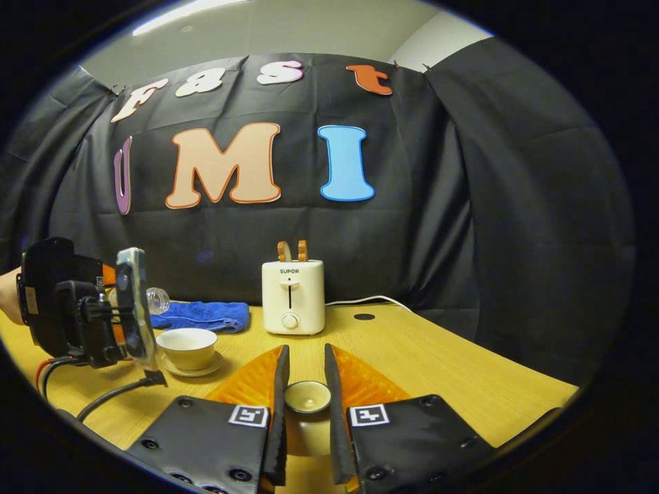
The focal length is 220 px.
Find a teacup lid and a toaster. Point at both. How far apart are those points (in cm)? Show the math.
Teacup lid: pixel (307, 396), depth ≈ 9.2 cm
Toaster: pixel (293, 296), depth ≈ 42.5 cm
Gap in the image plane ≈ 3.3 cm
Depth gap = 42.5 - 9.2 = 33.3 cm
Distance = √(gap in the image plane² + depth gap²) = √(3.3² + 33.3²) = 33.5 cm
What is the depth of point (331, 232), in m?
0.654
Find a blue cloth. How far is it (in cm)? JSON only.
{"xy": [202, 316], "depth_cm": 46.0}
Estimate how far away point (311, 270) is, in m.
0.428
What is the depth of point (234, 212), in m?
0.631
